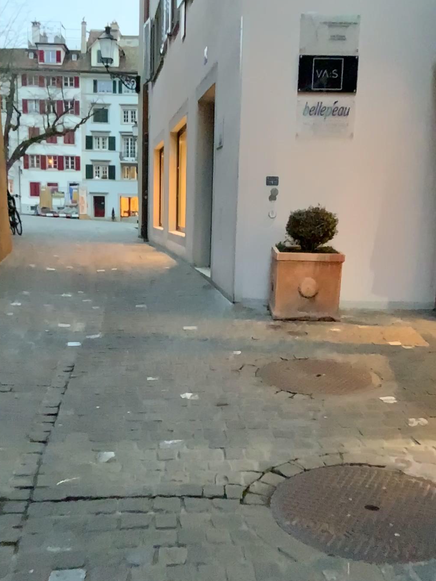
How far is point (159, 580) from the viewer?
2.02 m

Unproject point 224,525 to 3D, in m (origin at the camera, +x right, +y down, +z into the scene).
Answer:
(0.02, 0.82, 2.35)

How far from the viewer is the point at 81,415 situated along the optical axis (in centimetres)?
335

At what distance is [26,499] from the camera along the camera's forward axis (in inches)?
98.8

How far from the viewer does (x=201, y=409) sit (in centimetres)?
348

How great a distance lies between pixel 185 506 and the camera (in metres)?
2.49

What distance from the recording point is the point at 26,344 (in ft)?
15.2

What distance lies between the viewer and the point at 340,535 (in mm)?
2289

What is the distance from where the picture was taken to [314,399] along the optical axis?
3.66m

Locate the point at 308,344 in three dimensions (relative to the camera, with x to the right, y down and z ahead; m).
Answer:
(0.62, 0.38, 4.74)

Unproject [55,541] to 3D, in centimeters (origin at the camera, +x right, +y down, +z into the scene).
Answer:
(-54, 84, 223)

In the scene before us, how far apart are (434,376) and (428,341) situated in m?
0.82

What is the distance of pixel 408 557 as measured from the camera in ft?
7.04

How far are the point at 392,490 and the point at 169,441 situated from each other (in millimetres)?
996
